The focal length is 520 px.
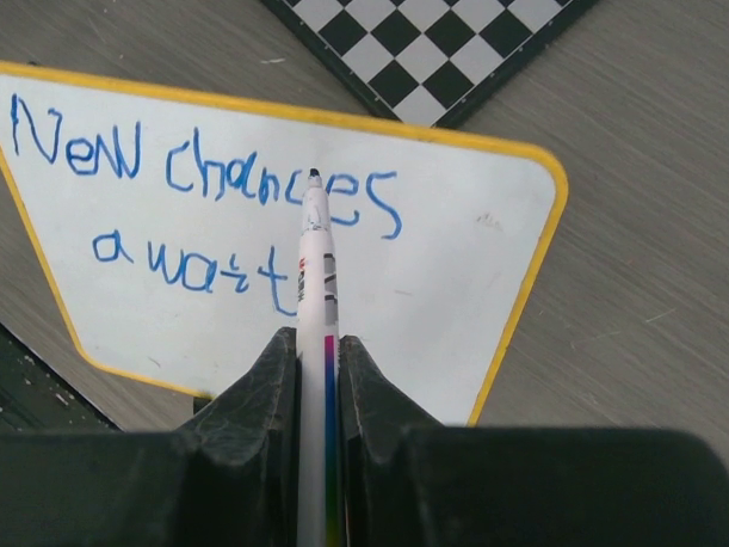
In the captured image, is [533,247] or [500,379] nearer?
[533,247]

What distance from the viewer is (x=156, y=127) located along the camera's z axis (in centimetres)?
28.4

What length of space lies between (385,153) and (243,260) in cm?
12.5

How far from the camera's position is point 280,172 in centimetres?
28.6

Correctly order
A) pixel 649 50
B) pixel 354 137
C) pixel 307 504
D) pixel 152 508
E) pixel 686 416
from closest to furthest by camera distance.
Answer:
pixel 152 508
pixel 307 504
pixel 354 137
pixel 686 416
pixel 649 50

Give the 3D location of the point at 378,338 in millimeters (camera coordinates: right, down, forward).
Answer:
(9, 44, 354)

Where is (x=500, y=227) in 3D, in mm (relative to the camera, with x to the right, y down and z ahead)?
(71, -24, 279)

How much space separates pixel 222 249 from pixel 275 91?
23.9cm

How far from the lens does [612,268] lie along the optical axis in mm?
479

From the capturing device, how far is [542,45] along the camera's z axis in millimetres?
483

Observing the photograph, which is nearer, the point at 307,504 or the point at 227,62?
the point at 307,504

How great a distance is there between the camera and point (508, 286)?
11.90 inches

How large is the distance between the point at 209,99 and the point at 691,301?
1.445ft

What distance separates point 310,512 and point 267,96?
0.475 metres

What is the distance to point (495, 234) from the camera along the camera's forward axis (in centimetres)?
28.3

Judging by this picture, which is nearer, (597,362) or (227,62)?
(597,362)

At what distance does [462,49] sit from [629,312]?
0.925 ft

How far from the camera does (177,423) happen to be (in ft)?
1.553

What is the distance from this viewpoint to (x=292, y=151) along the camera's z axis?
0.276 meters

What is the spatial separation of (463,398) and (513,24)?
344 millimetres

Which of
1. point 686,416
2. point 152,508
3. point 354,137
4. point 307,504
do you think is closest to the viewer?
point 152,508

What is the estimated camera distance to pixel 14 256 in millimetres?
495

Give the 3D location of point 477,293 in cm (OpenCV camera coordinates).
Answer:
(6.6, 1.2, 31.0)
